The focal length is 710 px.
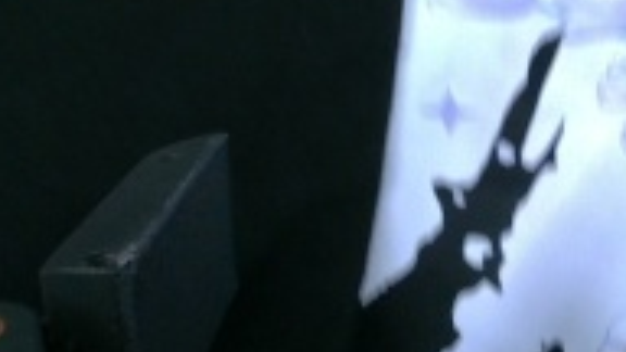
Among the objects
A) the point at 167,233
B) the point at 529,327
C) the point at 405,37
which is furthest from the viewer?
the point at 405,37

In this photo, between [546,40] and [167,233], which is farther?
[546,40]

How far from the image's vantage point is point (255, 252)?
0.12 metres

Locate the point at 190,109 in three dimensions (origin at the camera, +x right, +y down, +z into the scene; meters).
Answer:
(-0.022, -0.013, 0.134)

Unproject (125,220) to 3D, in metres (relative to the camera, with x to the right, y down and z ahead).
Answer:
(-0.020, 0.005, 0.079)

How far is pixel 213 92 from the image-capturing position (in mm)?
135

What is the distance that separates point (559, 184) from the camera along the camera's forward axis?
0.12m

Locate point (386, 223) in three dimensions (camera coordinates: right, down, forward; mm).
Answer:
(13, 8, 124)

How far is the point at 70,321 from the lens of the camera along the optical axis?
0.07m

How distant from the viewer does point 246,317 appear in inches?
4.73

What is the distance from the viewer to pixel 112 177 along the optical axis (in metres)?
0.13

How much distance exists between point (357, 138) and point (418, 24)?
28mm

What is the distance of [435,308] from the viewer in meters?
0.12

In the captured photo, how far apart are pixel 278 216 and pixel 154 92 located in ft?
0.11

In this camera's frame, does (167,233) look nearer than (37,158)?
Yes

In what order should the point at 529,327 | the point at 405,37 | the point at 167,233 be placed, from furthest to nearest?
1. the point at 405,37
2. the point at 529,327
3. the point at 167,233

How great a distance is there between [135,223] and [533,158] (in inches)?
3.04

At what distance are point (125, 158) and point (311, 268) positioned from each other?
3.9 cm

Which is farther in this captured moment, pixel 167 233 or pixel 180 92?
pixel 180 92

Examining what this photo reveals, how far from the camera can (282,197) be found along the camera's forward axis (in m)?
0.13

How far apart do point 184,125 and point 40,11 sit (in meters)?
0.04

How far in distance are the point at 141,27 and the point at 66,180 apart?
3.3cm

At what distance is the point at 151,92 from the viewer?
0.14 m
